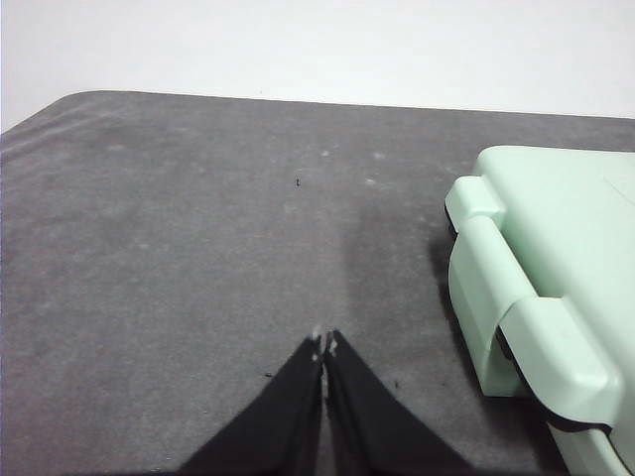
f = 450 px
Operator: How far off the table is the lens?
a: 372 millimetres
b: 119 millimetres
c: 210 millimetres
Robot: c
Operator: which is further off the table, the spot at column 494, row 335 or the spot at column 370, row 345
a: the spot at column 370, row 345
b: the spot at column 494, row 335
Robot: b
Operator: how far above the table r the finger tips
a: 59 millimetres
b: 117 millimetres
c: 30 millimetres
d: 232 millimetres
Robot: b
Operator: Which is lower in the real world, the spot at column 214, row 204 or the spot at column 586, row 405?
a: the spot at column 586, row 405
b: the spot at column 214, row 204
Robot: b
